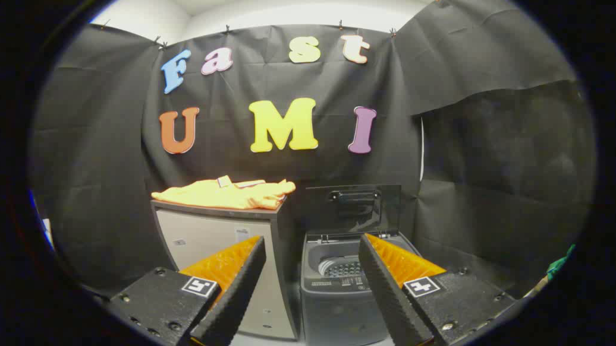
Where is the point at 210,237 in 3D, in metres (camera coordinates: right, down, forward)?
(-0.253, 0.194, 0.425)

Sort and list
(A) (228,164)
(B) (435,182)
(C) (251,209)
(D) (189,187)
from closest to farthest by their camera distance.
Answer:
(C) (251,209) → (D) (189,187) → (B) (435,182) → (A) (228,164)

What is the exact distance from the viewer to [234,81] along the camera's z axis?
94.8cm

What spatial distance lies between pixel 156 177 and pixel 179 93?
673 millimetres

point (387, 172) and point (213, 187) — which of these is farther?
point (387, 172)

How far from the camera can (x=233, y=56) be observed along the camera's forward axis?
0.915 m

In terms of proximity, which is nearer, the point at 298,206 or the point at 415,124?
the point at 298,206

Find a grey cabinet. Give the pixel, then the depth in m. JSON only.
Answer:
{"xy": [203, 234], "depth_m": 0.424}

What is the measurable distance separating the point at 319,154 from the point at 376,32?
1.072 m

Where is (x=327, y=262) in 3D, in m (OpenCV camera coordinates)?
(0.070, 0.380, 0.636)

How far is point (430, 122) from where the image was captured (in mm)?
888

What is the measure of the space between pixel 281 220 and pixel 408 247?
1.443ft

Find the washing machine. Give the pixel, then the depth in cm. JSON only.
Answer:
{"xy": [339, 291], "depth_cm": 39.8}

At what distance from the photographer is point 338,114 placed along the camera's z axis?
99.7 cm

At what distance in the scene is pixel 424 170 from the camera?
986 mm

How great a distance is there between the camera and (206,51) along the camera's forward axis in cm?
89.5

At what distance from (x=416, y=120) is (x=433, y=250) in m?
0.869

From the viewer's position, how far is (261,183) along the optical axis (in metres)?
0.712

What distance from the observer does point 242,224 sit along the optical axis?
0.415m
